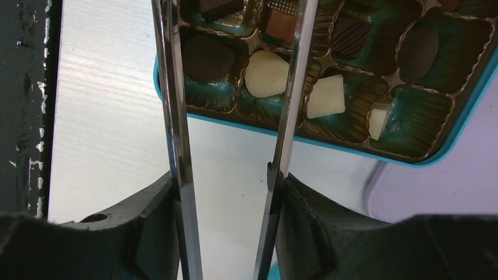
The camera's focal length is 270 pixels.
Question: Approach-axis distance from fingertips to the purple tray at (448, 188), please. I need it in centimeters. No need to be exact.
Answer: 3 centimeters.

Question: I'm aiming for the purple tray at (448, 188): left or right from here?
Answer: Right.

